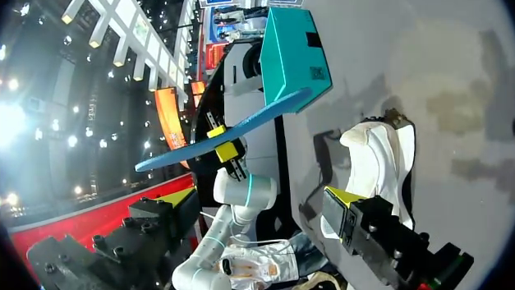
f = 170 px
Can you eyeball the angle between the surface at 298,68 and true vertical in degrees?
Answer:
2 deg
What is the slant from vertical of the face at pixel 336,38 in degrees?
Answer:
90 deg
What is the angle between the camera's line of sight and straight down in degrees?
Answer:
85 deg
